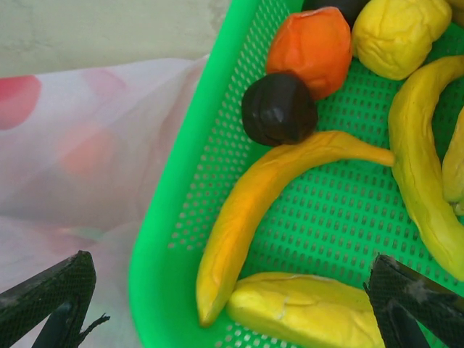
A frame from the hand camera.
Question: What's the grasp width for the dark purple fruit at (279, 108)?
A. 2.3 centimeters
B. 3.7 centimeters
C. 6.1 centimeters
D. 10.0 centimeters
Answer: C

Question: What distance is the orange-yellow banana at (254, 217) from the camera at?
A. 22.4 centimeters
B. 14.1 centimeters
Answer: A

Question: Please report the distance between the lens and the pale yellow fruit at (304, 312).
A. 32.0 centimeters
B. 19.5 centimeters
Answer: B

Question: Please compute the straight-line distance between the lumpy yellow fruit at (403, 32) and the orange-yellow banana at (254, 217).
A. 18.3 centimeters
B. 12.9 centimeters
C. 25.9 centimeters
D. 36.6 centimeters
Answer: A

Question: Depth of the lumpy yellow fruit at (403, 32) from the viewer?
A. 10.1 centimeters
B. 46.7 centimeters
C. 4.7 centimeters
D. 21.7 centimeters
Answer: D

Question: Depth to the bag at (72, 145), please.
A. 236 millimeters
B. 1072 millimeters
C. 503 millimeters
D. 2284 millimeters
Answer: A

